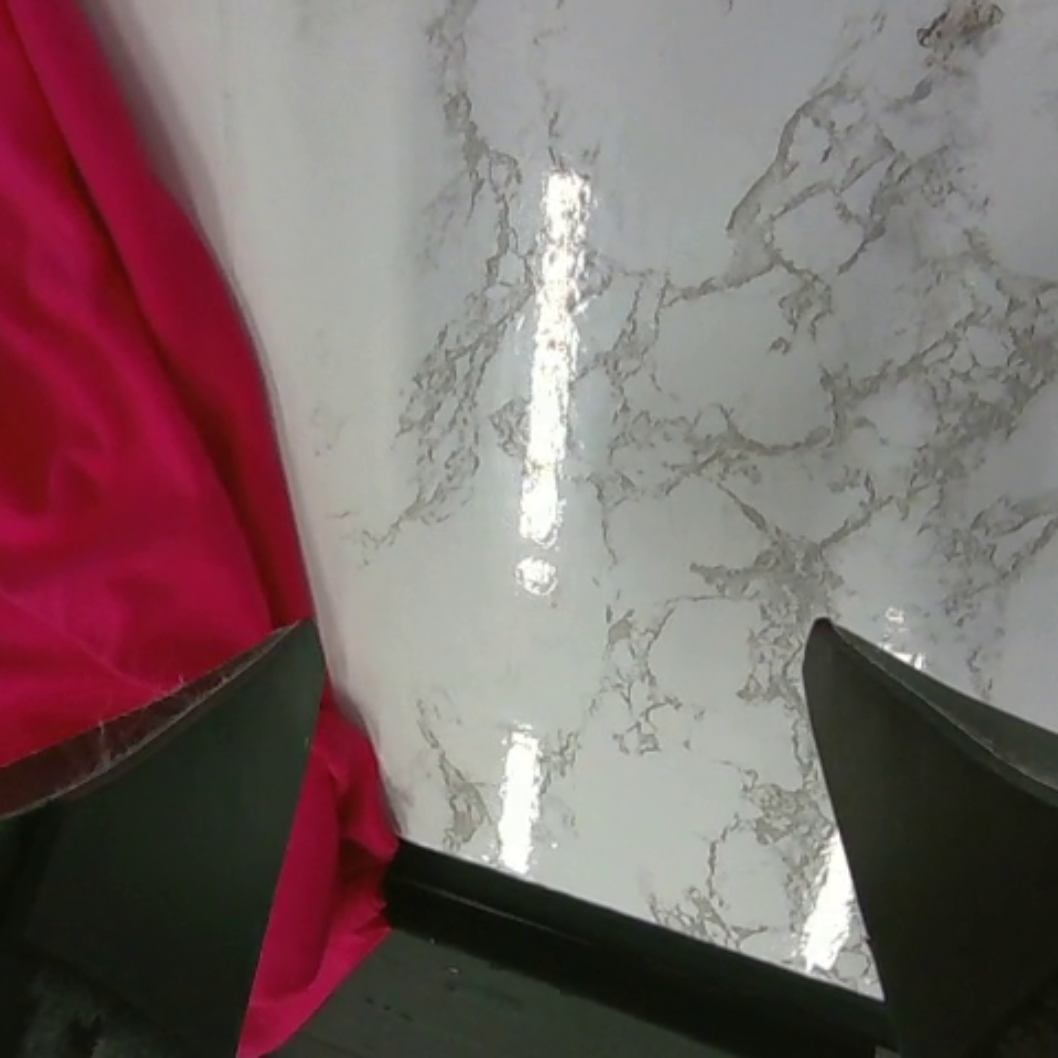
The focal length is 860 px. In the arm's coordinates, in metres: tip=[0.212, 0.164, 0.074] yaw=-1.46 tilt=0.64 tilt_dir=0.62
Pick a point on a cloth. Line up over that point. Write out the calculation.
Cloth: at (82, 530)
Spot straight below the gripper: (653, 540)
Gap right in the image ≈ -0.142 m
Gap up in the image ≈ -0.001 m
Image right, in the arm's axes = (cos(yaw), sin(yaw)) = (cos(-1.46), sin(-1.46)) = (0.111, -0.994)
Image up, in the arm's axes = (-sin(yaw), cos(yaw)) = (0.994, 0.111)
Move = gap right × image right + gap up × image up = -0.142 × (0.111, -0.994) + (-0.001) × (0.994, 0.111) = (-0.017, 0.141) m
New position = tip + move = (0.212, 0.164) + (-0.017, 0.141) = (0.195, 0.305) m
Length of the move = √((-0.017)² + 0.141²) = 0.142 m
Lined up before the move (within 0.02 m)? 0.142 ≥ 0.02, so no
